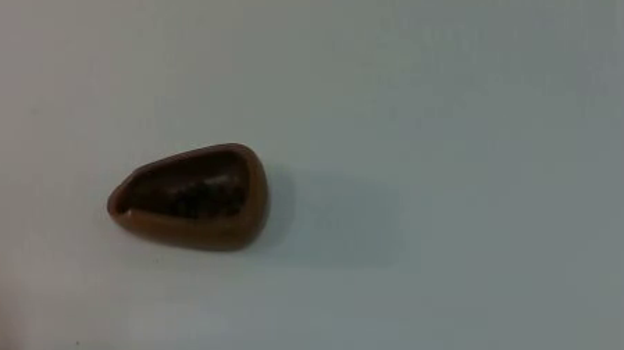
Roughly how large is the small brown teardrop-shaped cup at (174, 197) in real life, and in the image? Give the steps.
Real size ~ 9.3 cm
Edge pixels: (110, 197), (267, 197)
Size in pixels = 267 - 110 = 157 px
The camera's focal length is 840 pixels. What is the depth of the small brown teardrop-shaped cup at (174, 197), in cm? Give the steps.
Depth = focal length * real size / size in pixels = 840 * 9.3 / 157 = 49.8 cm
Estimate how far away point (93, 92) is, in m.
0.606
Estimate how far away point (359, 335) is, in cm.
46.4
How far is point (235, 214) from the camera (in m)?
0.492
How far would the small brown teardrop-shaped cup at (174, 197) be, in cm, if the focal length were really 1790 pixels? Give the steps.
Depth = focal length * real size / size in pixels = 1790 * 9.3 / 157 = 106.0 cm
